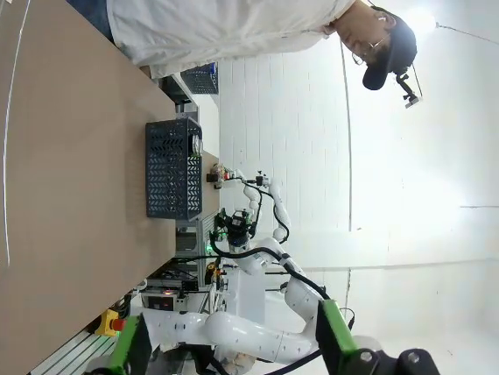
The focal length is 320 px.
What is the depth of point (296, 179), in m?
4.205
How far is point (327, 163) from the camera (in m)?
4.142
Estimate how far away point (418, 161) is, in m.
3.920
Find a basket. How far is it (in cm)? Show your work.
Position in the image: (172, 142)
Endpoints: (173, 120), (173, 218)
Apparent size = 218 - 120 = 98 px
Physical size ≈ 27.7 cm
Distance = focal length · physical size / apparent size = 320 · 27.7 / 98 = 90.4 cm
